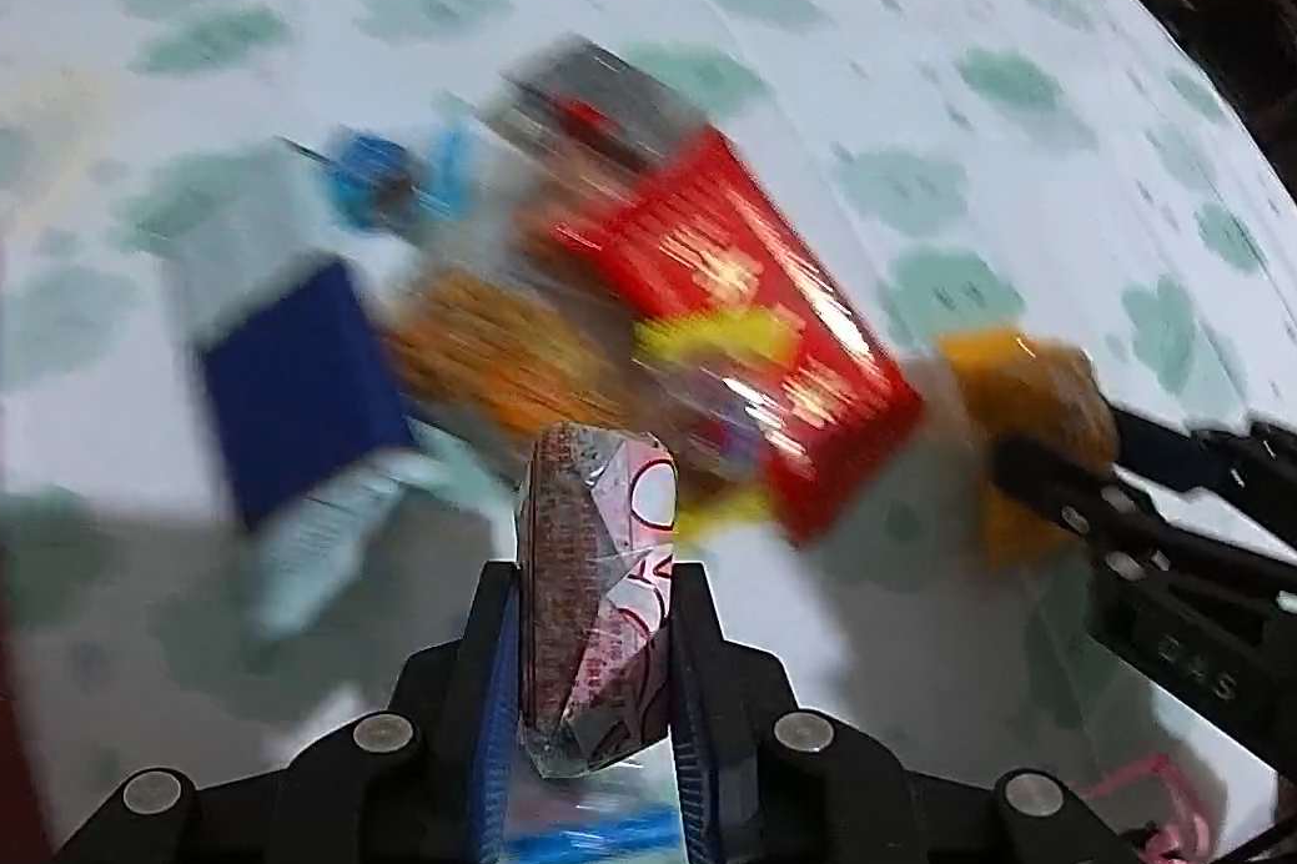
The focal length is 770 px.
Q: The pink snack @ (x=596, y=513) less wide than 50 millimeters?
(a) No
(b) Yes
A: (b) Yes
Q: What's the z-distance of the pink snack @ (x=596, y=513) from the camera?
(a) 110 millimeters
(b) 458 millimeters
(c) 54 millimeters
(d) 225 millimeters
A: (a) 110 millimeters
